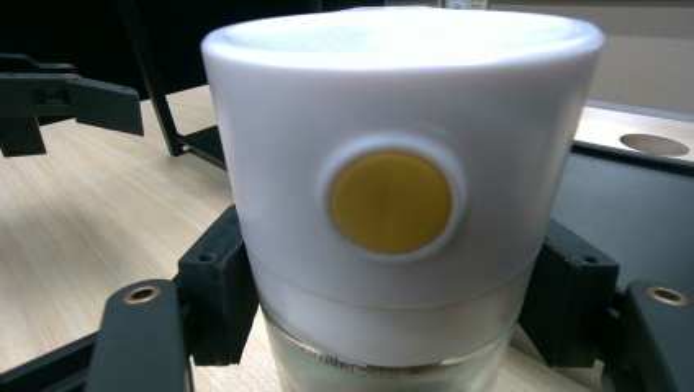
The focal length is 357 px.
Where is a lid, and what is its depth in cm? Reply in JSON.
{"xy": [392, 122], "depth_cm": 4.3}
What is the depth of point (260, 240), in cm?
6.3
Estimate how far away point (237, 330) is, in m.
0.075
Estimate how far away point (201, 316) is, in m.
0.071
